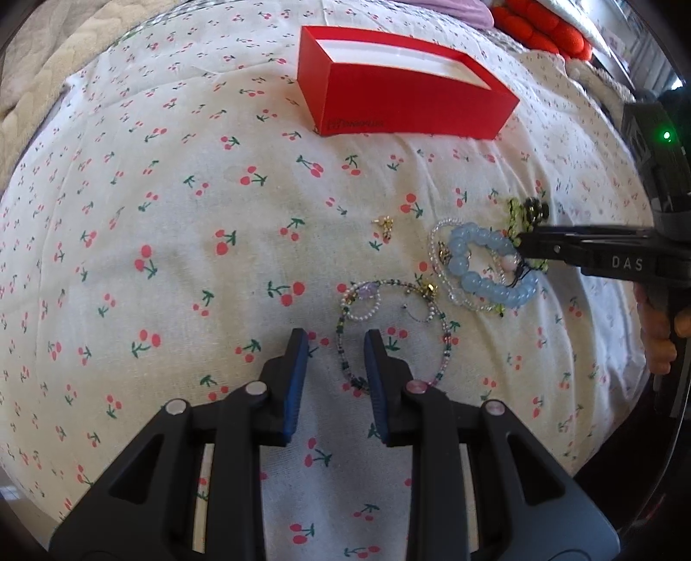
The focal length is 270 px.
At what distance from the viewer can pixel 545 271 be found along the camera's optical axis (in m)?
0.15

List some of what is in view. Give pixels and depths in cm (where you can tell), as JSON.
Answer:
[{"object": "cherry-print bedspread", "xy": [172, 258], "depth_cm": 11.5}, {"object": "pale blue bead bracelet", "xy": [488, 263]}, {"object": "pearl ring", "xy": [362, 302]}, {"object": "red box", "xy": [410, 108], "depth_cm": 15.6}, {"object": "gold earring", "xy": [384, 225], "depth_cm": 14.3}, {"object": "thin seed-bead strand", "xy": [448, 345]}]

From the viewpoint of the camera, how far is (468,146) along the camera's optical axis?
0.605 feet

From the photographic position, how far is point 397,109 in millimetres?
156

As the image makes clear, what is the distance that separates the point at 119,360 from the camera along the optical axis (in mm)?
94

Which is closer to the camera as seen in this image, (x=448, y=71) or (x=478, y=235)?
(x=478, y=235)

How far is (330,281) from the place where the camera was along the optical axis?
12.6 cm

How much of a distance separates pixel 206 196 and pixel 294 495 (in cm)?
15.4

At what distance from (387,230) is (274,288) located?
2.66 inches

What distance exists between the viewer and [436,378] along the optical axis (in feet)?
0.38

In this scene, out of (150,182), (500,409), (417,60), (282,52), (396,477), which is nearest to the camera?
(500,409)

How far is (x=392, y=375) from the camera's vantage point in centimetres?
8.6

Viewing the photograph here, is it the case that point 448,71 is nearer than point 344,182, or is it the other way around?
point 344,182

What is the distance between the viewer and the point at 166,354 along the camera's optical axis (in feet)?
0.33

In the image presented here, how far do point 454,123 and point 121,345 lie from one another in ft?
0.88

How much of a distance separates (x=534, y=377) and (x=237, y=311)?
0.17 metres

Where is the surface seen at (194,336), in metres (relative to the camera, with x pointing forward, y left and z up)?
(0.106, 0.064, -0.029)

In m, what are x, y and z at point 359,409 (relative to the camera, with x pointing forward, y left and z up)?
(0.106, -0.011, -0.061)
